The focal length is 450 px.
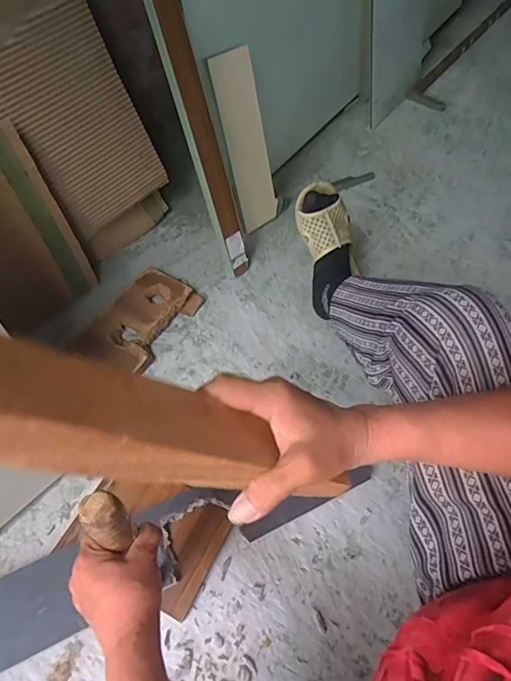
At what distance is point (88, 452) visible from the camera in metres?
0.224

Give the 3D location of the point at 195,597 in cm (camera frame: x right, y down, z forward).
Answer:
(-7.5, 32.2, 56.4)

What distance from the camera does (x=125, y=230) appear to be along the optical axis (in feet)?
2.921

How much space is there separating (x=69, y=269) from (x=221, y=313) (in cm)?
27.2

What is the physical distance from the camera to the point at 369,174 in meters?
1.064

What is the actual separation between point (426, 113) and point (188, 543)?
4.063ft

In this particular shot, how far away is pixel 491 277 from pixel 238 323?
0.512 m

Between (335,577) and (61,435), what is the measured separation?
0.497 m

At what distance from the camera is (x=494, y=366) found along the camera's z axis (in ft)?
1.239

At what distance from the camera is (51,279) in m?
0.758

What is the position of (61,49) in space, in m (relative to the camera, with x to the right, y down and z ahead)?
(-0.298, -0.448, 0.693)

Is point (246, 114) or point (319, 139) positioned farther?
point (319, 139)

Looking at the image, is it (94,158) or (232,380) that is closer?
(232,380)

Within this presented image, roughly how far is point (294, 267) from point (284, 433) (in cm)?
61.8

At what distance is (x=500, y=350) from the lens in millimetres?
380

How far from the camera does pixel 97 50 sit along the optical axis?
0.730 metres

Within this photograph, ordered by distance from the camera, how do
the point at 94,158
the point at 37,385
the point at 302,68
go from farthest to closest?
the point at 302,68, the point at 94,158, the point at 37,385

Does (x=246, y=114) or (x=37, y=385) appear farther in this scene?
(x=246, y=114)

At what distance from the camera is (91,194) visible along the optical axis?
2.632 ft

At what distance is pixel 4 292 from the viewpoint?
0.707m

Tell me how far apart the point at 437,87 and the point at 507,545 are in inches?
53.75

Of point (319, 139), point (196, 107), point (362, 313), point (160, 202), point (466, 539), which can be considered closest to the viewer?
point (466, 539)

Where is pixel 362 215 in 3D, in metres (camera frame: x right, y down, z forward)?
(0.235, -0.275, 0.989)
